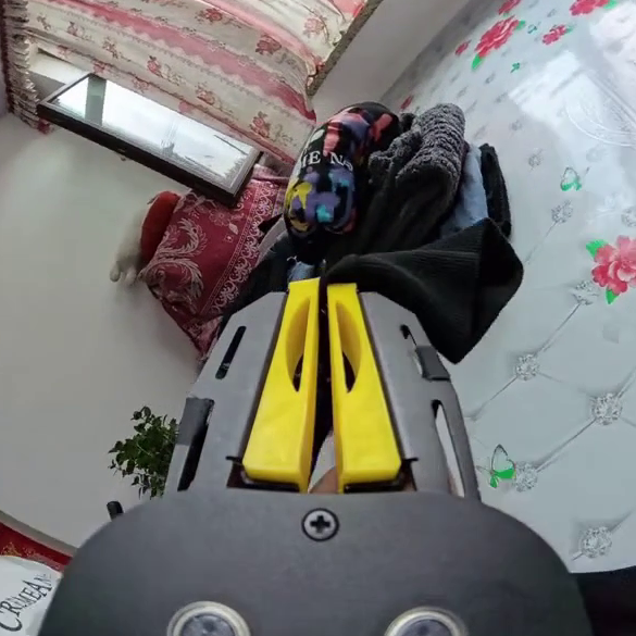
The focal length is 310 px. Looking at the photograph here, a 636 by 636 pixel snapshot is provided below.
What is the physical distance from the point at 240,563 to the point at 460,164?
596mm

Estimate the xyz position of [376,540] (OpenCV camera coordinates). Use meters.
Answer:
(0.011, 0.040, 0.046)

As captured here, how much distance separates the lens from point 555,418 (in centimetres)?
32.6

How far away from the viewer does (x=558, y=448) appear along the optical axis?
30.4 centimetres

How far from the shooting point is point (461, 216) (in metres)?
0.488

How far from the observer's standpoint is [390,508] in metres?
0.050

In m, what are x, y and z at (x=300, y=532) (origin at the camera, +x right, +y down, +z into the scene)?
(-0.003, 0.038, 0.047)

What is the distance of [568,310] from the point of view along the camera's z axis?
1.187 ft

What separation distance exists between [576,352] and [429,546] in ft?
1.437

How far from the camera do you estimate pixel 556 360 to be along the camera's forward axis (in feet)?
1.167

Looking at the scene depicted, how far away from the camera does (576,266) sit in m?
0.365

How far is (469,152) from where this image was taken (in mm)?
536

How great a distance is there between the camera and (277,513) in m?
0.050

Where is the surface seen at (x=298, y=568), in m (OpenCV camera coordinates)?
(-0.003, 0.043, 0.043)
